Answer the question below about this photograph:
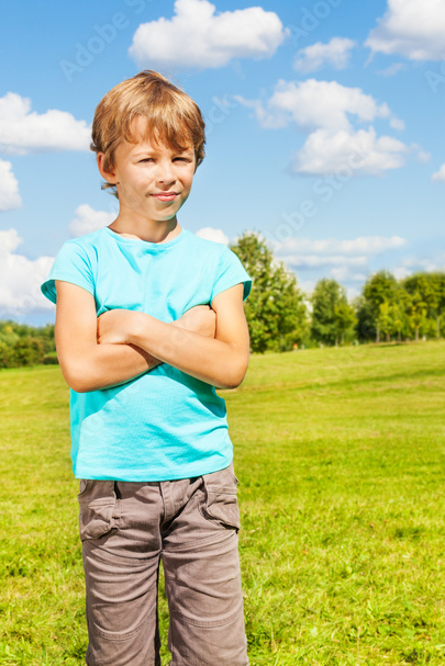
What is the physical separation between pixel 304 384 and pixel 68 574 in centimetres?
2679

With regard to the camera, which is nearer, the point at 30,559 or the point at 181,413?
the point at 181,413

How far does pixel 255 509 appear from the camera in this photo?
6.80 m

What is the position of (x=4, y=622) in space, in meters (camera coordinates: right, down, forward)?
(-1.19, 1.59, 3.96)

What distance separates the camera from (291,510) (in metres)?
6.68

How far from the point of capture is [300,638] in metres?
3.68

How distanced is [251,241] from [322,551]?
40.1 m

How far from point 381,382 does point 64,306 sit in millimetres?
29004

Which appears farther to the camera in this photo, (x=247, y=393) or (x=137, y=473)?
(x=247, y=393)

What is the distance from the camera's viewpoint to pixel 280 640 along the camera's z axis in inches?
145

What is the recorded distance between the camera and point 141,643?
2161mm

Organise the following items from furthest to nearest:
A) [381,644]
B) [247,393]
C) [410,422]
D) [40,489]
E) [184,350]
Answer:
[247,393] > [410,422] > [40,489] > [381,644] > [184,350]

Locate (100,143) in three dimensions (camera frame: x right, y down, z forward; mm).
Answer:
(-379, -588, 2353)

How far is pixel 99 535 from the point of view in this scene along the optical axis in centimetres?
212

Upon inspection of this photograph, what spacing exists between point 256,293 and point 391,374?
11.7 m

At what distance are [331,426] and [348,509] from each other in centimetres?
921

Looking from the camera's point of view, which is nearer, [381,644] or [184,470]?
[184,470]

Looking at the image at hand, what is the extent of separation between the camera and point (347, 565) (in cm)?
482

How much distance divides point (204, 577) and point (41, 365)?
50.4 meters

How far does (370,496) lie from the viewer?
7.44 m

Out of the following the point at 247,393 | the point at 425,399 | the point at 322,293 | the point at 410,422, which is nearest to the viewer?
the point at 410,422

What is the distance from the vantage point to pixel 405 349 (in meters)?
48.3

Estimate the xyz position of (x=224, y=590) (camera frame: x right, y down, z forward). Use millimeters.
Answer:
(7, 775, 2171)
